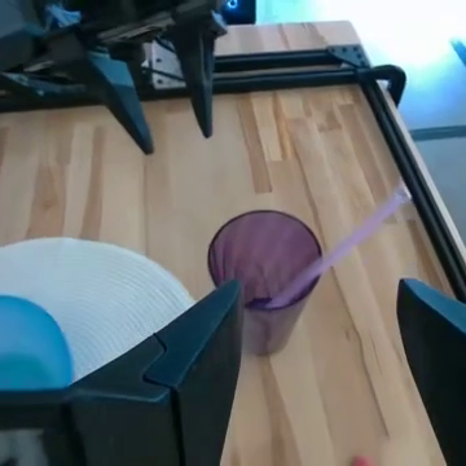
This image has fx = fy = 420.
| forward reach from the gripper tips to the cup at [264, 247] | 25.5 cm. |
| TCP to the long pink utensil along tool axis | 20.7 cm. |
| the cup at [264, 247] left-right offset from the fingertips | Left 3.4 cm. |
